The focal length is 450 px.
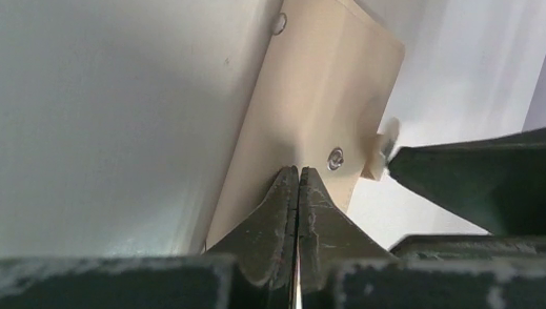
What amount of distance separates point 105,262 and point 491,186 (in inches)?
7.43

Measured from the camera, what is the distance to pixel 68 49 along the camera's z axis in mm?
93

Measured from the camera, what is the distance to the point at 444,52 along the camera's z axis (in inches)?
10.47

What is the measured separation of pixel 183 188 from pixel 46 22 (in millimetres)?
59

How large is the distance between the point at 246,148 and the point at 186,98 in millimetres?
27

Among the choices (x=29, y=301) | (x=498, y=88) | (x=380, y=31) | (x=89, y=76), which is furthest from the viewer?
(x=498, y=88)

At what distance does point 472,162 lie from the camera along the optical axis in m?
0.185

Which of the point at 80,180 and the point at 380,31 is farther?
the point at 380,31

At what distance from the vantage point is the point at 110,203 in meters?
0.115

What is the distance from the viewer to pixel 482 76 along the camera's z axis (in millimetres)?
358

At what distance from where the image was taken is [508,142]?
0.182 meters

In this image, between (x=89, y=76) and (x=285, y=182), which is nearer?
(x=89, y=76)

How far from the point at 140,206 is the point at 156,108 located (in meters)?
0.027

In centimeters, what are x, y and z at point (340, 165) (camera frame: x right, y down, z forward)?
(2.7, 0.4, 17.8)

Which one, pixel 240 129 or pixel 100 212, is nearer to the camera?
pixel 100 212

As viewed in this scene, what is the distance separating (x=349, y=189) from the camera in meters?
0.191

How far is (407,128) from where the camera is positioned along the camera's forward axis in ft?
0.843

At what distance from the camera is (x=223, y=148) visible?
0.140m

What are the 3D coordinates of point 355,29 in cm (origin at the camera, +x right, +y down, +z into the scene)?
(2.9, -4.4, 15.4)

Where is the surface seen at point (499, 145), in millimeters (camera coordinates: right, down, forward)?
(94, -4, 181)

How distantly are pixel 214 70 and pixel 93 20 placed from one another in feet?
0.124

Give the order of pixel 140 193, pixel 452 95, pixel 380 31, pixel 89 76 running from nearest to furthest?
pixel 89 76 → pixel 140 193 → pixel 380 31 → pixel 452 95

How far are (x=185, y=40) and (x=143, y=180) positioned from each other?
0.123 feet
